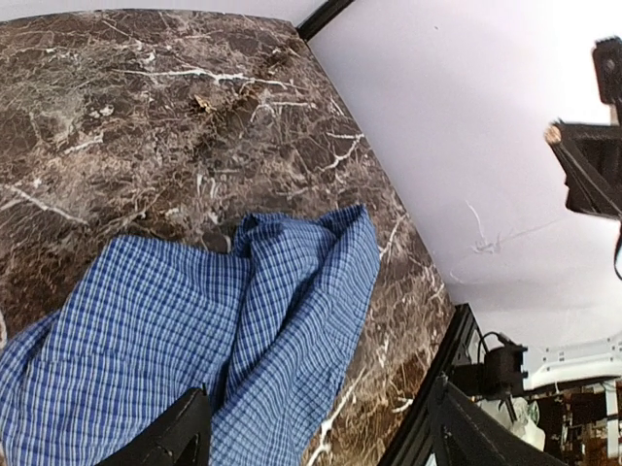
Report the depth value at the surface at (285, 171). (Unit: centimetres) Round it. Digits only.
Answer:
44
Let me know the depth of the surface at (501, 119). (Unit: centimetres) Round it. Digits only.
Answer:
51
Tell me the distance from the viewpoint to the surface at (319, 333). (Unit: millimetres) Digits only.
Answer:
280
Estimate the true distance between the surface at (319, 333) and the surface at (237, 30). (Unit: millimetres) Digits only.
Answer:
482
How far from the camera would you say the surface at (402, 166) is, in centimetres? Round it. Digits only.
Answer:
66
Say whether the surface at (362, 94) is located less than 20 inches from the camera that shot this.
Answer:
no
